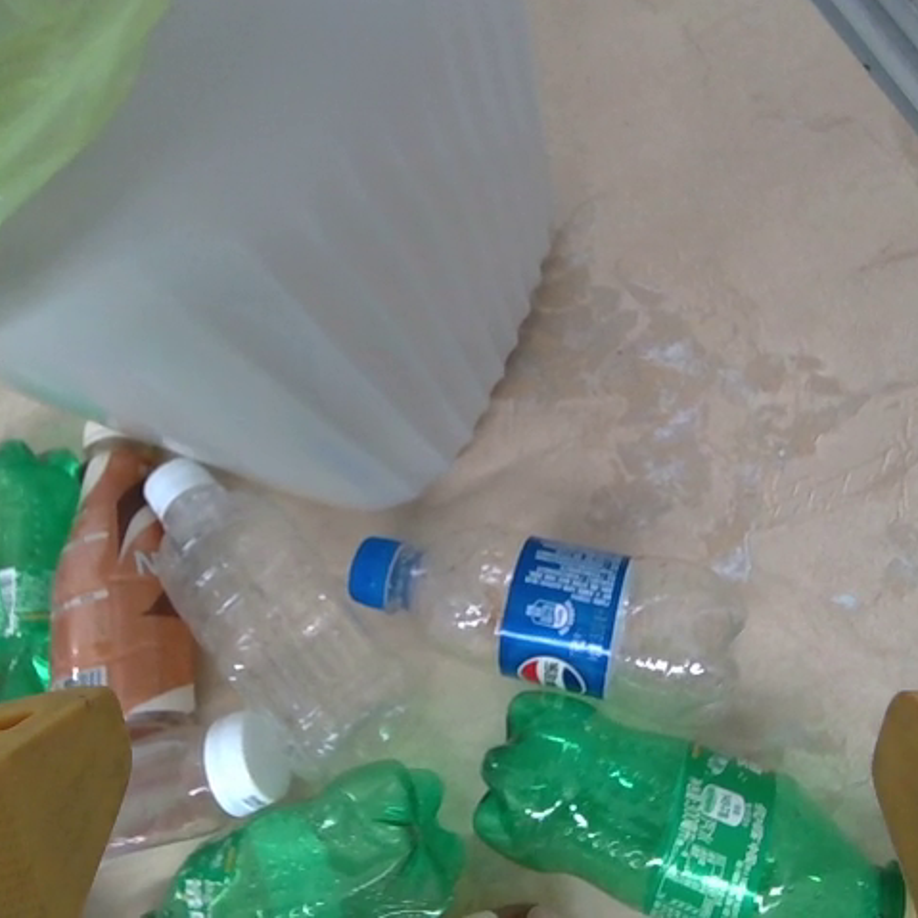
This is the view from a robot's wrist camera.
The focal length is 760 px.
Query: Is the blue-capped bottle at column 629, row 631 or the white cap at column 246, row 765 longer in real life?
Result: The blue-capped bottle.
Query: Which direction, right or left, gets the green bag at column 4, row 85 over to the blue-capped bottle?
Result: Right.
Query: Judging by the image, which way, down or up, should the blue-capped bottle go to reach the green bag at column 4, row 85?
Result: Up.
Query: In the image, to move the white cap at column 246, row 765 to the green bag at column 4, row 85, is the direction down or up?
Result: Up.
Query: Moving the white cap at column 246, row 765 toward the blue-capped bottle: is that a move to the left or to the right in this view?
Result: Right.
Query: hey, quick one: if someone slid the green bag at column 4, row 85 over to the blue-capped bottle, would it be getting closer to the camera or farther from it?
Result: Farther.
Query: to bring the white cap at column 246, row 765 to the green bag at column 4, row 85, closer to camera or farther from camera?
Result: Closer.
